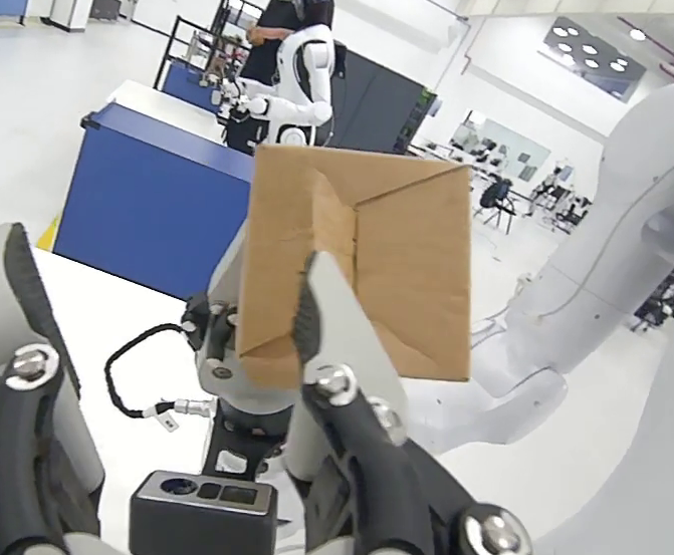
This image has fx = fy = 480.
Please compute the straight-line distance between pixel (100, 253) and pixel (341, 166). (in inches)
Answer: 44.3 in.
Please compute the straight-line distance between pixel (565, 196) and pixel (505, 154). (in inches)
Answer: 39.2 in.
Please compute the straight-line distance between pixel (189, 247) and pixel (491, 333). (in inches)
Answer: 32.9 in.
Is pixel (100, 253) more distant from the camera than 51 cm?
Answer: Yes.
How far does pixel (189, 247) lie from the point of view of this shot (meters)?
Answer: 1.190 m.
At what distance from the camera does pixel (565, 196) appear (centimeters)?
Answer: 748.6 cm.
